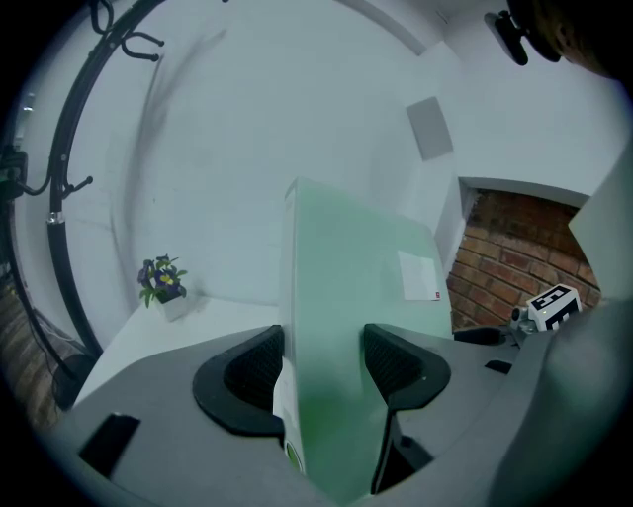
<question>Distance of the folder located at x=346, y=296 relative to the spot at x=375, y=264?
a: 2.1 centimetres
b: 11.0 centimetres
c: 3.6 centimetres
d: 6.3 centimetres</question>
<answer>c: 3.6 centimetres</answer>
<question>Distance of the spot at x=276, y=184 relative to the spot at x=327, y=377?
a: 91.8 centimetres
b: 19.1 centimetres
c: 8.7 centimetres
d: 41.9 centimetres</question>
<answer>d: 41.9 centimetres</answer>
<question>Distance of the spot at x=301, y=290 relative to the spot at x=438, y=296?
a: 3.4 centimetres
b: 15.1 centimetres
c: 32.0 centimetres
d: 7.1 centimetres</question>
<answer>b: 15.1 centimetres</answer>
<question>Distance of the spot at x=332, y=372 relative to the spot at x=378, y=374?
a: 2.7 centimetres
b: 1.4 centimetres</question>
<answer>a: 2.7 centimetres</answer>
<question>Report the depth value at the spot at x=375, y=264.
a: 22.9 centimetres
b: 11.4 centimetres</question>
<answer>b: 11.4 centimetres</answer>
